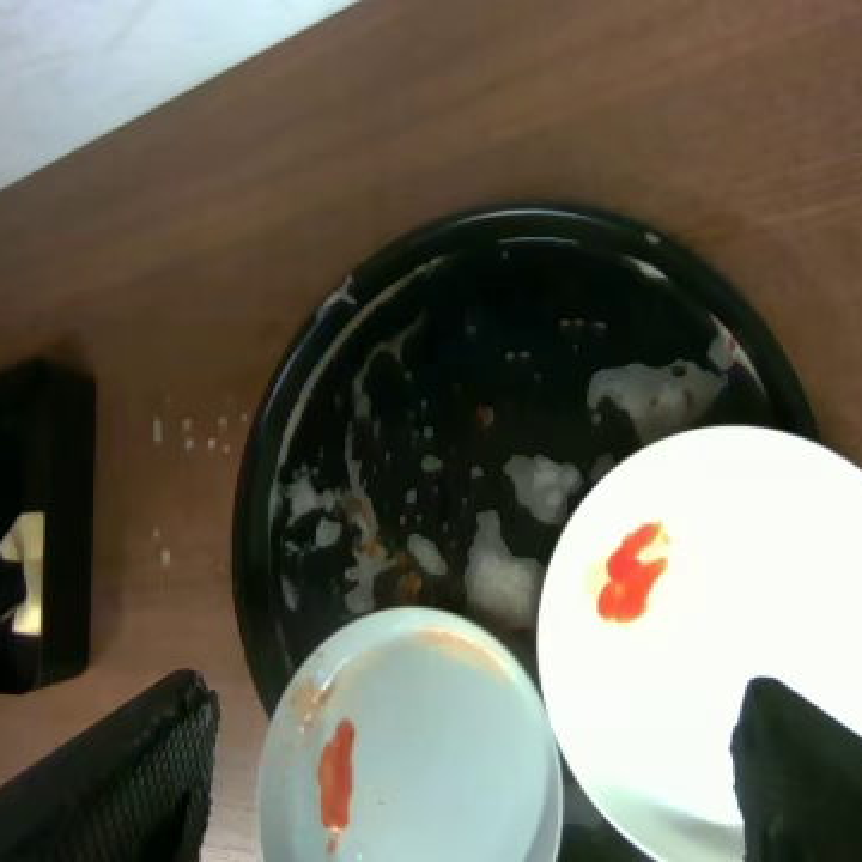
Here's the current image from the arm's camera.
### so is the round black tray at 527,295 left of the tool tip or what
no

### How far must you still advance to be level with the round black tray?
36.2 cm

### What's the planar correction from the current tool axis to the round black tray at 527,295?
3.0 cm to the right / 4.3 cm down

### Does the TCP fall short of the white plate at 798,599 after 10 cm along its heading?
yes

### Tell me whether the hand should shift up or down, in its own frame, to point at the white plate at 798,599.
down

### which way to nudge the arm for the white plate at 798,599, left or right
right

